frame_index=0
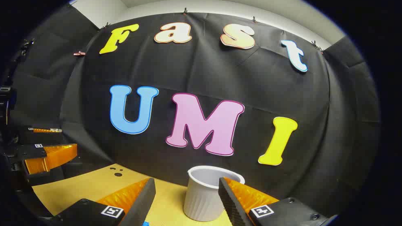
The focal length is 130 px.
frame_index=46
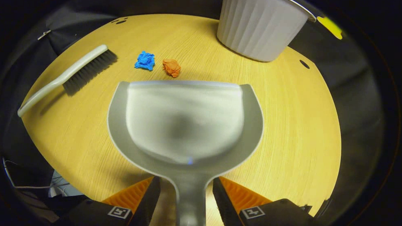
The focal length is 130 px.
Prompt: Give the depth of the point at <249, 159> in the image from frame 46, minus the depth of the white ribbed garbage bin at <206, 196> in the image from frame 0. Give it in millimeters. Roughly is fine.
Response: -186 mm

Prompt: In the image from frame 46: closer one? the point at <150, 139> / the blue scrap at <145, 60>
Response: the point at <150, 139>

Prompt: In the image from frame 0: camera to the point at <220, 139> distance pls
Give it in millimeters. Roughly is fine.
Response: 628 mm

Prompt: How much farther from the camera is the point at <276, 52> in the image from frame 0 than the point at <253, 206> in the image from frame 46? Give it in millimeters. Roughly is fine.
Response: 531 mm

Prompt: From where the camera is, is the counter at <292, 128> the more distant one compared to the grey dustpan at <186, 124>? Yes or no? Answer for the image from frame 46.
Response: yes

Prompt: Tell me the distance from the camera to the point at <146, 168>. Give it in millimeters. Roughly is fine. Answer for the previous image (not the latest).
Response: 692 mm

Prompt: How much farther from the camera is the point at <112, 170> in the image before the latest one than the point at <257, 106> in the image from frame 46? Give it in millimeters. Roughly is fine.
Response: 480 mm

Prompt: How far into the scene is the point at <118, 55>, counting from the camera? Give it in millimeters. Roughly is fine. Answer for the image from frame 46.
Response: 229 mm

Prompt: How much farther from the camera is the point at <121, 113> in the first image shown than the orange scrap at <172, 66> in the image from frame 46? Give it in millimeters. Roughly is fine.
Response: 479 mm

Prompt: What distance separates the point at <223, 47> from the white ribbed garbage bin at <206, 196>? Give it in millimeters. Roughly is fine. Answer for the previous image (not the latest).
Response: 791 mm

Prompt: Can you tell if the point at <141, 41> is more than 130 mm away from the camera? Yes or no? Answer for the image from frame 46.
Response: yes

